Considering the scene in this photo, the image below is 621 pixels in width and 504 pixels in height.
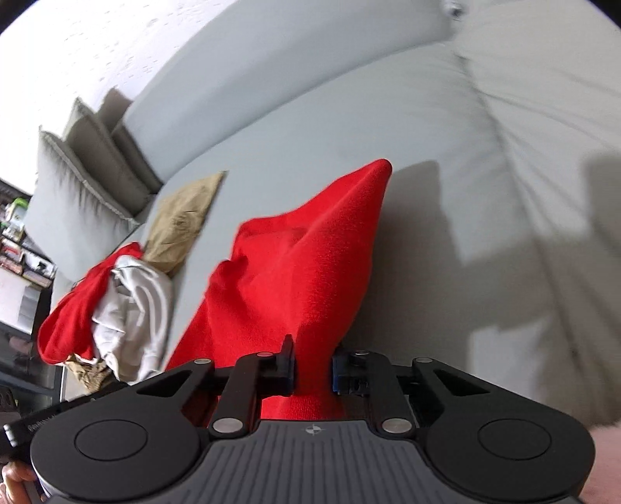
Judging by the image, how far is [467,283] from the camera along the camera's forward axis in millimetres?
188

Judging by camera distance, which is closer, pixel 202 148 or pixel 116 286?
pixel 116 286

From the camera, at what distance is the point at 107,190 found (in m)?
0.686

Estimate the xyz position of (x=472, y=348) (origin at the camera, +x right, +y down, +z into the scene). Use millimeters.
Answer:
(105, 52, 167)

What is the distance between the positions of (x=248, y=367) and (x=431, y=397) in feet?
0.181

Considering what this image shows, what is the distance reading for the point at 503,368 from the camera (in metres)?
0.150

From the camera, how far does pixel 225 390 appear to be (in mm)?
70

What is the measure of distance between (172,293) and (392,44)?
0.553m

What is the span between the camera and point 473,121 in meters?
0.247

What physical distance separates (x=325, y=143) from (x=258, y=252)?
0.616ft

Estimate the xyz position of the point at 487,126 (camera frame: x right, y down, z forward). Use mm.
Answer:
(182, -153, 237)

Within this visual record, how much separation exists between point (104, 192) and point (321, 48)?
718mm

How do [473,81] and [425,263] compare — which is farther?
[473,81]

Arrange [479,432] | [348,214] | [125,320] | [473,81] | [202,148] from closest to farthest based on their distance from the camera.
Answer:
1. [479,432]
2. [348,214]
3. [473,81]
4. [125,320]
5. [202,148]

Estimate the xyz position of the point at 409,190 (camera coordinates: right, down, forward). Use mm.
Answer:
(88, -74, 252)

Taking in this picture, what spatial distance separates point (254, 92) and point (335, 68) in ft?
0.594

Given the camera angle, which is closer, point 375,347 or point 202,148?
point 375,347

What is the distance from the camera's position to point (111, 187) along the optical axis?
0.694m

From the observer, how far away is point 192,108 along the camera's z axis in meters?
0.578

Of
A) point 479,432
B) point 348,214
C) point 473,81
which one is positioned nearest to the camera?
point 479,432

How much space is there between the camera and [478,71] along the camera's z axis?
25.9 cm

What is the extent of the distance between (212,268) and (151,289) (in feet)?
0.341

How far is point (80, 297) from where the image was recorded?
0.349m
